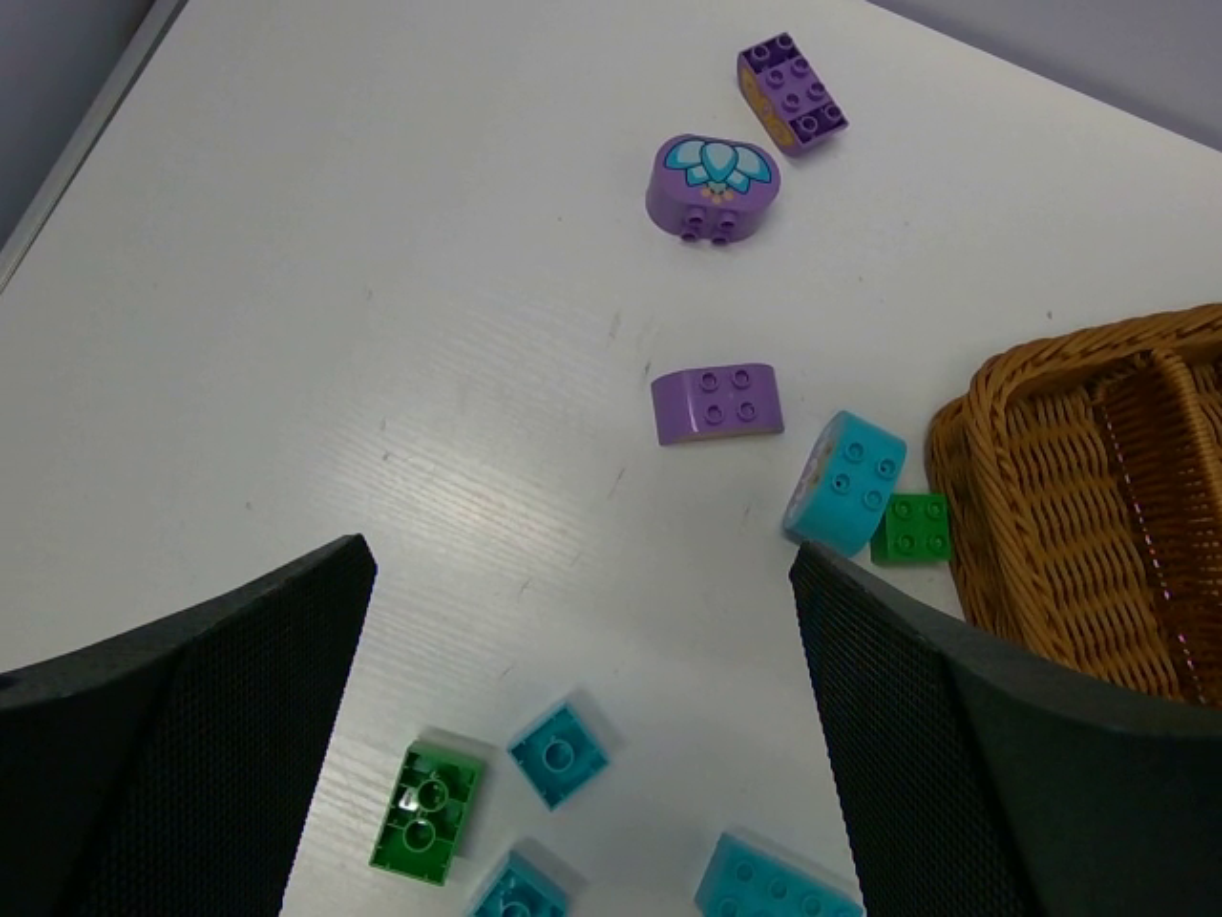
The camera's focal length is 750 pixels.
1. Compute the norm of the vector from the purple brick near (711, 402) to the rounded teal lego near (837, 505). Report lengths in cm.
Approx. 7.4 centimetres.
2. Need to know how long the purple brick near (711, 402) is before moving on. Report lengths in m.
Approx. 0.058 metres.
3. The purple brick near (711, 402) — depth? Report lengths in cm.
Approx. 35.0 centimetres.
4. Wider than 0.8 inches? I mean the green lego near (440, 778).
Yep.
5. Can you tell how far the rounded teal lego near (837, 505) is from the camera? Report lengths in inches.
Approx. 12.9 inches.
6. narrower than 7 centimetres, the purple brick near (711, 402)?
Yep.
